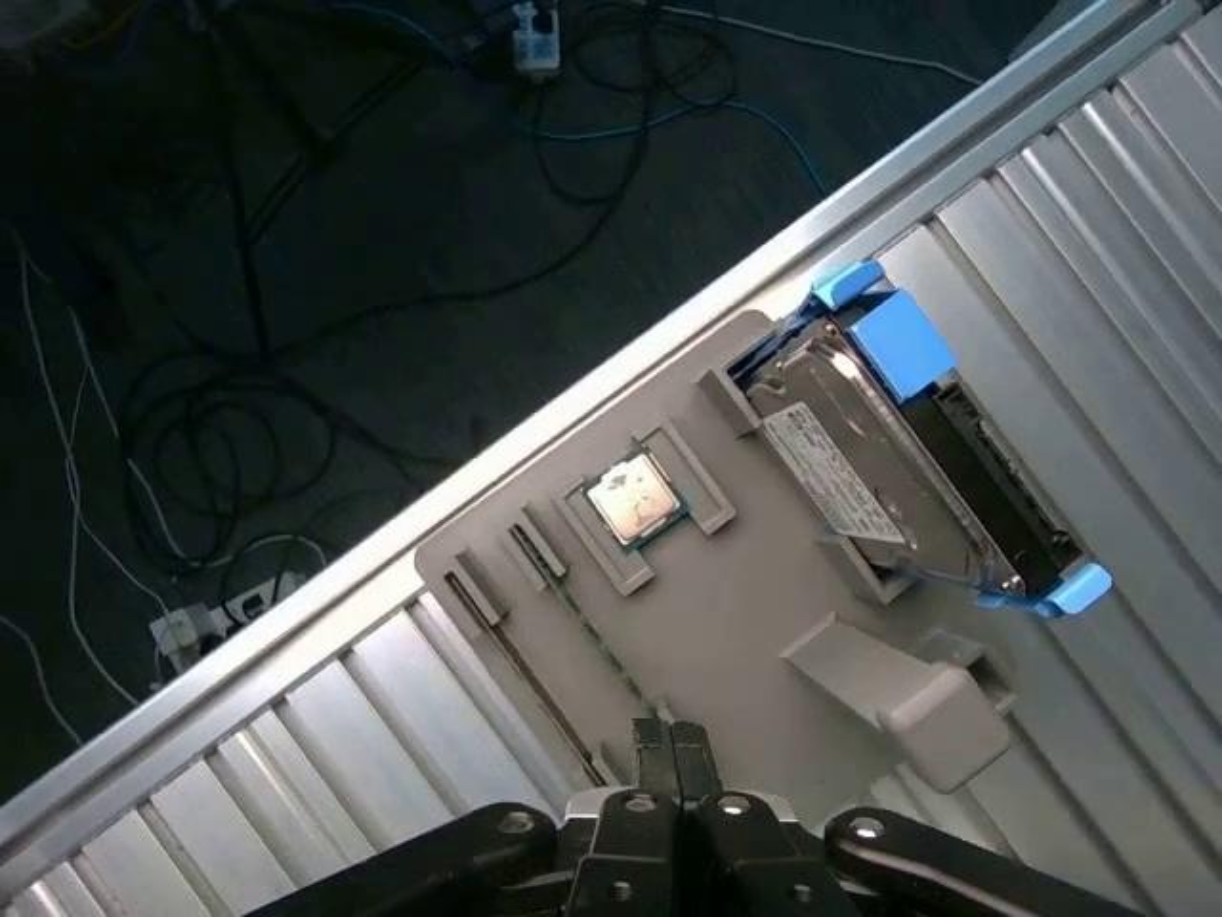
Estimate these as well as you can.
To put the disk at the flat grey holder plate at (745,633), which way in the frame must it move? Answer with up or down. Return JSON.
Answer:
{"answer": "down"}
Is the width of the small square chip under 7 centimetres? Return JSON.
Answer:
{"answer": true}
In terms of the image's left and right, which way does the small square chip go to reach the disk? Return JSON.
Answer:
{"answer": "right"}
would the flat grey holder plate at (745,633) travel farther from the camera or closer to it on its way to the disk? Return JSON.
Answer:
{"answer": "closer"}
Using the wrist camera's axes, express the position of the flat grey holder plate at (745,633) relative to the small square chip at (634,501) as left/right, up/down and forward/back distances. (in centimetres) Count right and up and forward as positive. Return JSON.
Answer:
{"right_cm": 5.3, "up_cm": -6.3, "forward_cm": 1.1}
